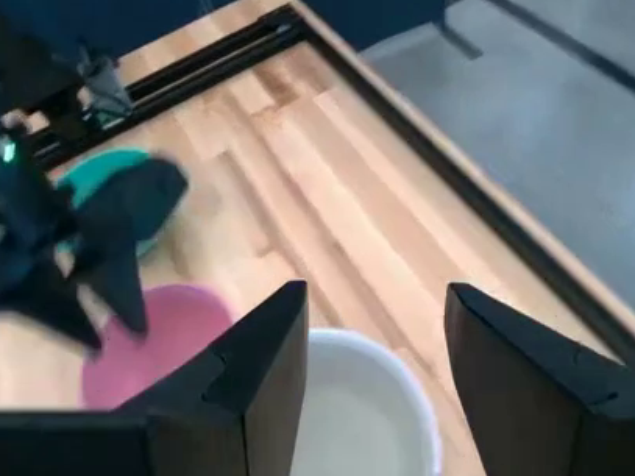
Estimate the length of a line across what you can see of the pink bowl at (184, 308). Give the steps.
Physical size ≈ 14.0 cm
Edge pixels: (83, 392), (208, 292)
Size in pixels = sqrt((208 - 83)^2 + (392 - 292)^2) = 160 px
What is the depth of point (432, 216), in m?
0.562
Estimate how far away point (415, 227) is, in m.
0.558
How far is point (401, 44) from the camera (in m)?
2.022
